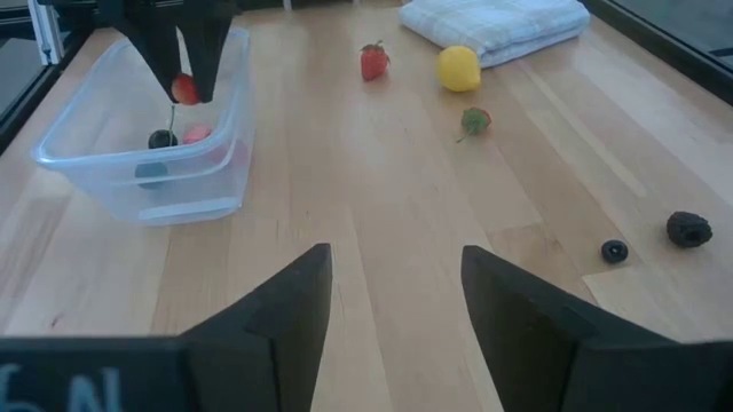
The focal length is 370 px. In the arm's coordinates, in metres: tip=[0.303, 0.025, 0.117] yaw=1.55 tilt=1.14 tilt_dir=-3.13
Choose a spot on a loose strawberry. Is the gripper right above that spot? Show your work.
Loose strawberry: pixel (373, 61)
Where the gripper would land: (403, 396)
Offset right in the picture ≈ -0.010 m
Offset up in the picture ≈ 0.324 m
Picture right, in the arm's axes = (cos(yaw), sin(yaw)) = (cos(1.55), sin(1.55)) = (0.021, 1.000)
Picture up, in the arm's axes = (-sin(yaw), cos(yaw)) = (-1.000, 0.021)
Move = offset right × picture right + offset up × picture up = -0.010 × (0.021, 1.000) + 0.324 × (-1.000, 0.021) = (-0.324, -0.003) m
Target = tip + move = (0.303, 0.025) + (-0.324, -0.003) = (-0.021, 0.022) m
Length of the move = √((-0.324)² + (-0.003)²) = 0.324 m
Lined up (within 0.02 m)? 0.324 ≥ 0.02, so no
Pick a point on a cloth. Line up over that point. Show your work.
Cloth: pixel (496, 24)
Where the gripper would land: (403, 396)
Offset right in the picture ≈ 0.125 m
Offset up in the picture ≈ 0.356 m
Picture right, in the arm's axes = (cos(yaw), sin(yaw)) = (cos(1.55), sin(1.55)) = (0.021, 1.000)
Picture up, in the arm's axes = (-sin(yaw), cos(yaw)) = (-1.000, 0.021)
Move = offset right × picture right + offset up × picture up = 0.125 × (0.021, 1.000) + 0.356 × (-1.000, 0.021) = (-0.353, 0.132) m
Target = tip + move = (0.303, 0.025) + (-0.353, 0.132) = (-0.050, 0.157) m
Length of the move = √((-0.353)² + 0.132²) = 0.377 m
Lined up before moving (within 0.02 m)? 0.377 ≥ 0.02, so no
